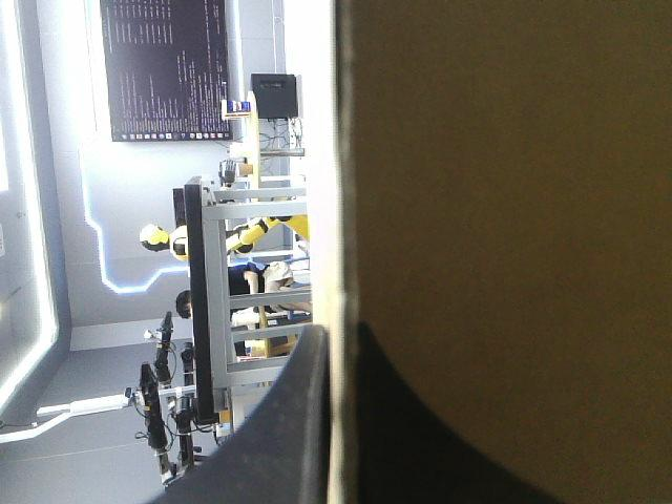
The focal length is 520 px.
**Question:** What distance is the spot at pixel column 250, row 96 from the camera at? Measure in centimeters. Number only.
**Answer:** 431.9

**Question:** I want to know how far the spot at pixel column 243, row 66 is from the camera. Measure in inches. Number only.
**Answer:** 193.8

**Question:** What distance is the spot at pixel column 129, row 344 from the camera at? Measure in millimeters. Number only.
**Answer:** 5126

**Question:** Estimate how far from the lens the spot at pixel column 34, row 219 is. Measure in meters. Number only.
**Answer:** 4.623

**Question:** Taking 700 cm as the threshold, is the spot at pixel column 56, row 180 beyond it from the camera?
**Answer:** no

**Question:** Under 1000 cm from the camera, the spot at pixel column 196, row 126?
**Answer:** yes

